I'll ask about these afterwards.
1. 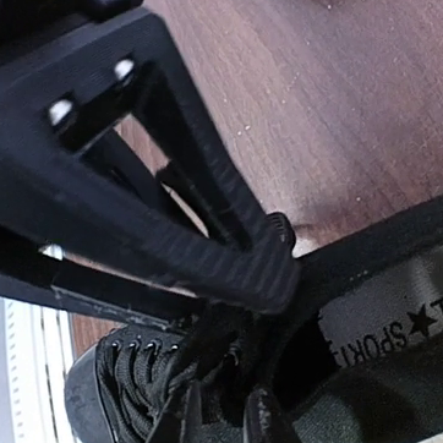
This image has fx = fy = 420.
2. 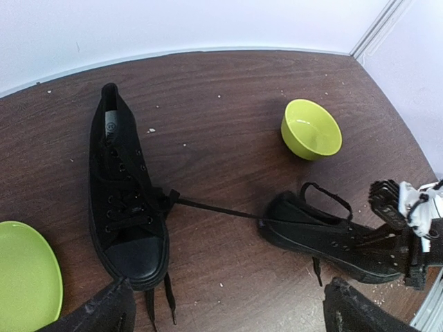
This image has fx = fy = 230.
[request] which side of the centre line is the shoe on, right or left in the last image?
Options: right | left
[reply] left
